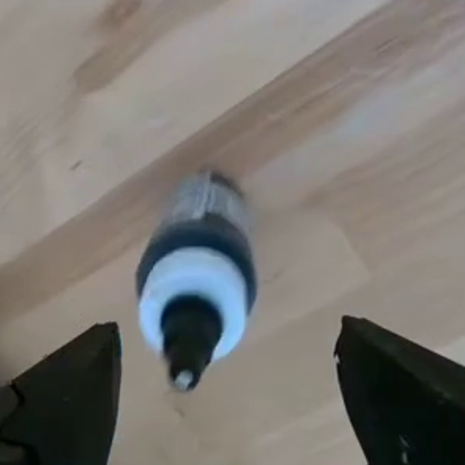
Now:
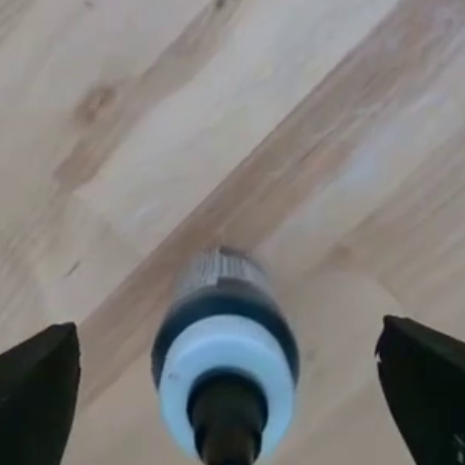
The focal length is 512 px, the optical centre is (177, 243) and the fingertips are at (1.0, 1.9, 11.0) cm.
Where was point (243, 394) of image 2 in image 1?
[206, 317]
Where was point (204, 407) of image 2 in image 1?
[173, 323]
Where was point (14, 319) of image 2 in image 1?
[17, 200]
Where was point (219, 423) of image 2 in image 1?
[184, 336]
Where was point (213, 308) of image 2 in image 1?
[196, 240]
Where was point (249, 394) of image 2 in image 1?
[209, 319]
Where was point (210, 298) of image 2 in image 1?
[194, 232]
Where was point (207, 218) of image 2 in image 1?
[204, 143]
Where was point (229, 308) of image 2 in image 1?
[208, 242]
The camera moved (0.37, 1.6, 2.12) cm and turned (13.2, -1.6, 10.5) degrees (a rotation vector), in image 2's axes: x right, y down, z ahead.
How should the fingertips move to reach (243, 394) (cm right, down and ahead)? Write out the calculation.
In image 1: (206, 317)
Lens distortion: small
With the camera's turn undone = (206, 317) rotated by (-13.2, 1.6, -10.5) degrees = (248, 435)
Shift in y = 435 - 394 = 41 px
Pixels from centre = 435 - 243 = 192 px
Depth = (focal length * move down - pixels from centre * move ahead) / shift = (512 * 1.6 - 192 * 2.12) / 41 = (819.2 - 407.04) / 41 = 412.16 / 41 = 10.1 cm
Right of the camera = (x - centre x) * depth / focal length = (243 - 177) * 10.1 / 512 = 1.3 cm
Down from the camera = (y - centre y) * depth / focal length = (394 - 243) * 10.1 / 512 = 3.0 cm
From the fingertips = (right, down, depth) - fingertips = (1.3, 3.0, 10.1) - (1.0, 1.9, 11.0) = (0.3, 1.1, -0.9) cm
Would closing now pinch that exact spot? yes
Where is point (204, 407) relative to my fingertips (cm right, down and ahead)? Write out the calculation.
In image 1: (173, 323)
Lens distortion: small
With the camera's turn undone = (173, 323) rotated by (-13.2, 1.6, -10.5) degrees = (214, 448)
Shift in y = 448 - 407 = 41 px
Pixels from centre = 448 - 243 = 205 px
Depth = (focal length * move down - pixels from centre * move ahead) / shift = (512 * 1.6 - 205 * 2.12) / 41 = (819.2 - 434.6) / 41 = 384.6 / 41 = 9.4 cm
Right of the camera = (x - centre x) * depth / focal length = (204 - 177) * 9.4 / 512 = 0.5 cm
Down from the camera = (y - centre y) * depth / focal length = (407 - 243) * 9.4 / 512 = 3.0 cm
From the fingertips = (right, down, depth) - fingertips = (0.5, 3.0, 9.4) - (1.0, 1.9, 11.0) = (-0.5, 1.1, -1.6) cm
Would closing now pinch that exact spot? yes
